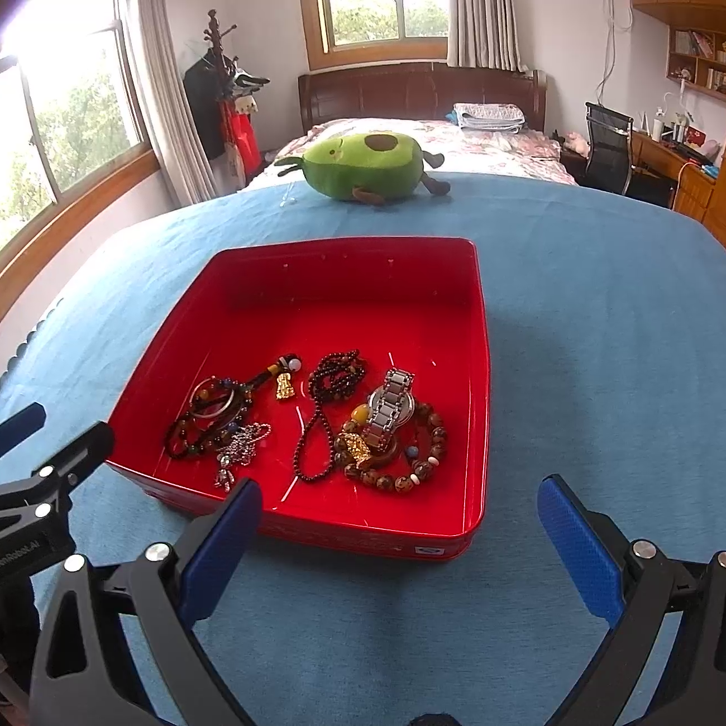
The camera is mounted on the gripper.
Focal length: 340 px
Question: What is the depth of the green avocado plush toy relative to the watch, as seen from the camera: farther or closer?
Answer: farther

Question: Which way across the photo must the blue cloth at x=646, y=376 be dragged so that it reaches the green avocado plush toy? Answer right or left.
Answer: left

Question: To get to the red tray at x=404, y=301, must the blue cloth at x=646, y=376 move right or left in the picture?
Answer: left

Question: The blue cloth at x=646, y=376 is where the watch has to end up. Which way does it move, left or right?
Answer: right

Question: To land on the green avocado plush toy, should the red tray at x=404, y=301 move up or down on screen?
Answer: up

